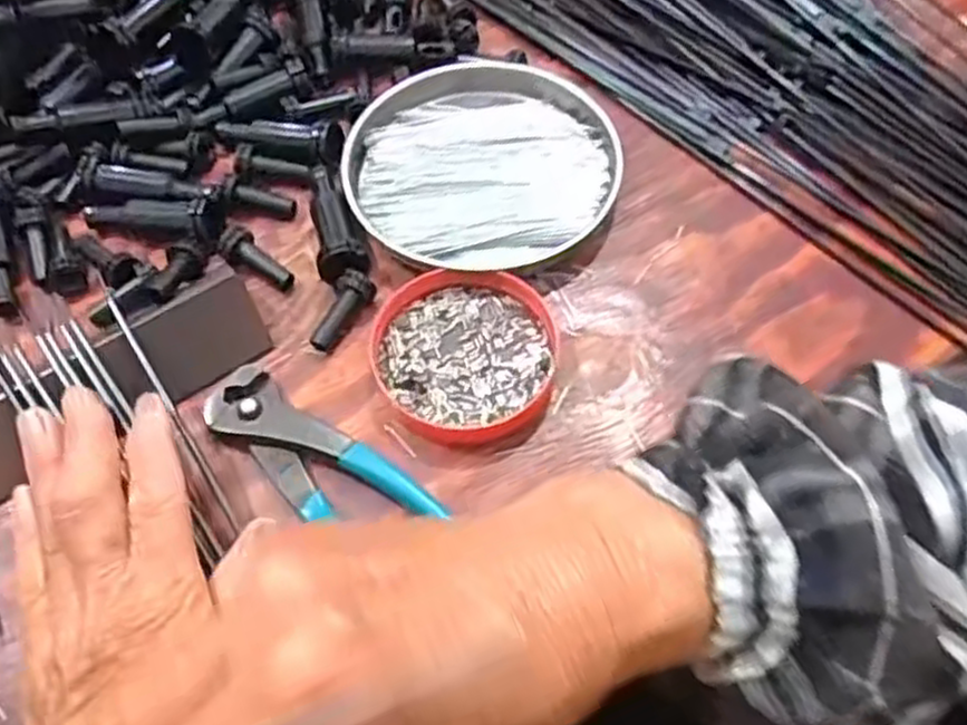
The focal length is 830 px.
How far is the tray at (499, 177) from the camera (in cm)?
41.8
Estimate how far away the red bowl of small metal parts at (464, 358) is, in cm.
36.2
